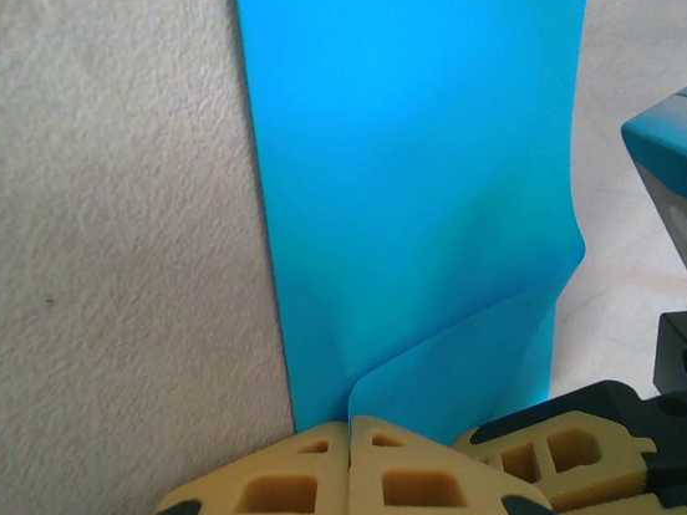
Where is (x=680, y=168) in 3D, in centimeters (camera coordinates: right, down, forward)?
(5.8, -1.5, 8.4)

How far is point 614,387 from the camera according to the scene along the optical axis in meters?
0.110

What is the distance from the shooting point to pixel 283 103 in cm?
7.0

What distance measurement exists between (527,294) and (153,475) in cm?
10.1

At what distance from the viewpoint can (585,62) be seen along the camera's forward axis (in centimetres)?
12.9

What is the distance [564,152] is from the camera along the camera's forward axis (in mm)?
130

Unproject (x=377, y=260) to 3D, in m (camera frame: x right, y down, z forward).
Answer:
(0.006, 0.001, 0.089)

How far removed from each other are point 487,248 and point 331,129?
0.174 feet

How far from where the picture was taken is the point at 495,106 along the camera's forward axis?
4.12 inches

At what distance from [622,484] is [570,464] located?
1.6 cm

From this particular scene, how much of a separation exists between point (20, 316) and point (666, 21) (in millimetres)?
199

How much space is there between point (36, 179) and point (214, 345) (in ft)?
0.105

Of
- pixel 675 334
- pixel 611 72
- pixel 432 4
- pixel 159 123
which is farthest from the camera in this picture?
pixel 611 72

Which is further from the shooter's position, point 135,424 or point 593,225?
point 593,225

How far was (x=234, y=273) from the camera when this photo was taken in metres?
0.071

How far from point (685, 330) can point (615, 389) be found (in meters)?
0.025

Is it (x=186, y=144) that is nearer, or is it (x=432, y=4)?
(x=186, y=144)

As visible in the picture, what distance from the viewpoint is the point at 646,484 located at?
0.296 ft

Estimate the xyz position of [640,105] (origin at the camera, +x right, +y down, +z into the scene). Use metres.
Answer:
(0.099, -0.051, 0.162)

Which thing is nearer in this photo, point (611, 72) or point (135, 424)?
point (135, 424)

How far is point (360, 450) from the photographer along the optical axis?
0.076m

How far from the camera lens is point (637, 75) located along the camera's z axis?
15.5cm

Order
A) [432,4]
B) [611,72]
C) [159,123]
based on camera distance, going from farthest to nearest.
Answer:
[611,72], [432,4], [159,123]
